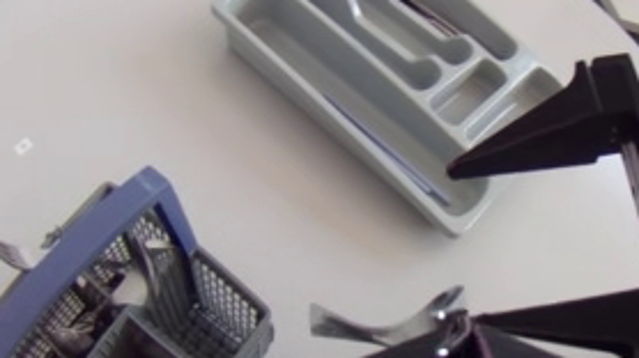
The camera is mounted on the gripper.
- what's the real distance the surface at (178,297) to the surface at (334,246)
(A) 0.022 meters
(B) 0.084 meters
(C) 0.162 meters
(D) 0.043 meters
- C
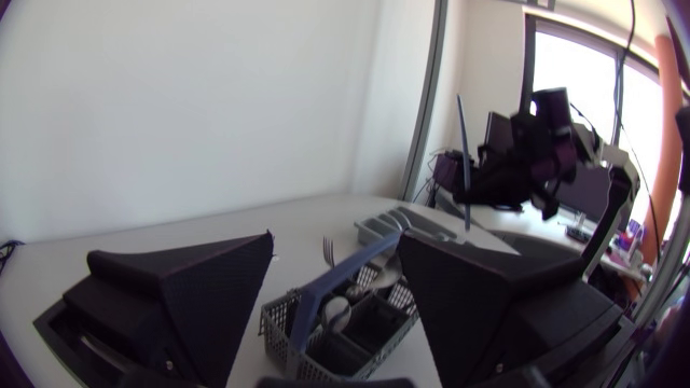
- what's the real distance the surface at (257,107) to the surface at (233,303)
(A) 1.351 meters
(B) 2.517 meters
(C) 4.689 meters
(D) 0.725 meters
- D
